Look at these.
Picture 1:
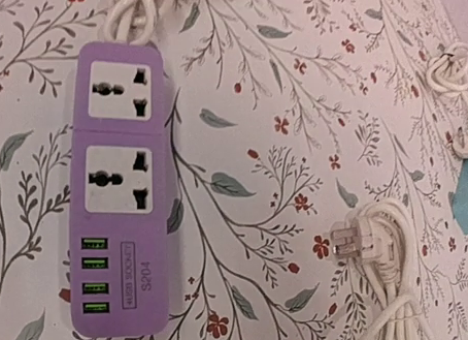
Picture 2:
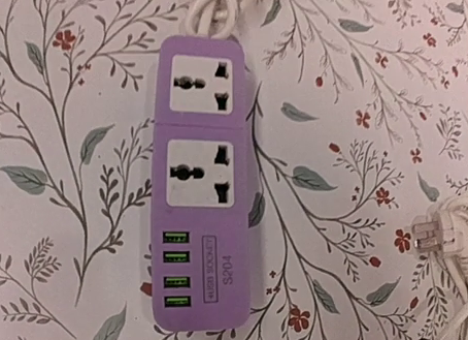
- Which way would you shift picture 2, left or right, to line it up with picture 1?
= left
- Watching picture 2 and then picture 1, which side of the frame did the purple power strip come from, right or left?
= right
